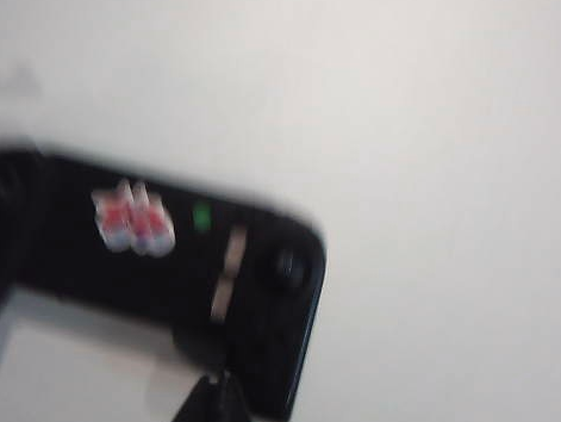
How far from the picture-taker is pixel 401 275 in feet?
1.056

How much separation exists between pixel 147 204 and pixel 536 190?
0.227 metres

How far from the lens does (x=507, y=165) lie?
1.059 feet

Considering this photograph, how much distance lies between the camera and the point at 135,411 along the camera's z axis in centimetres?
32.7

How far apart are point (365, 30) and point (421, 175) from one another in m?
0.099

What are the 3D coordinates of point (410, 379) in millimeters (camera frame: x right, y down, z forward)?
(74, 96, 315)

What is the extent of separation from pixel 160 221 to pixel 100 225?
35 millimetres

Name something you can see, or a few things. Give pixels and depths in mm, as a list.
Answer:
- remote control (123, 265): 309 mm
- white table (455, 85): 331 mm

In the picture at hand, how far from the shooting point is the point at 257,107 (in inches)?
13.46

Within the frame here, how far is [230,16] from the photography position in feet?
1.148

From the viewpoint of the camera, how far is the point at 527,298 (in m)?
0.314

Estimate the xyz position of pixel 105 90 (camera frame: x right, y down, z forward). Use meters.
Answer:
(-0.116, -0.080, 0.353)

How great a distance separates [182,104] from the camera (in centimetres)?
34.7

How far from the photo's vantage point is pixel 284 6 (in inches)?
13.64
